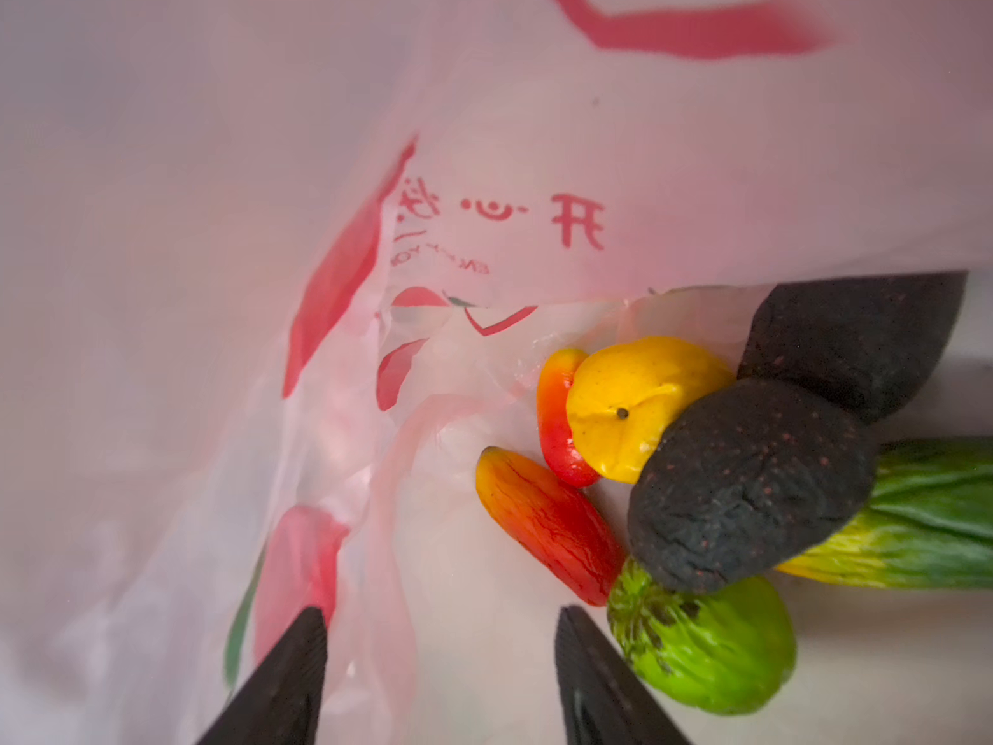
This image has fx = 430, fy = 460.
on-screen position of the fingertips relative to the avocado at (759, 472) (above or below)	below
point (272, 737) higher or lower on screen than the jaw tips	lower
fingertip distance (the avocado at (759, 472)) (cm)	11.4
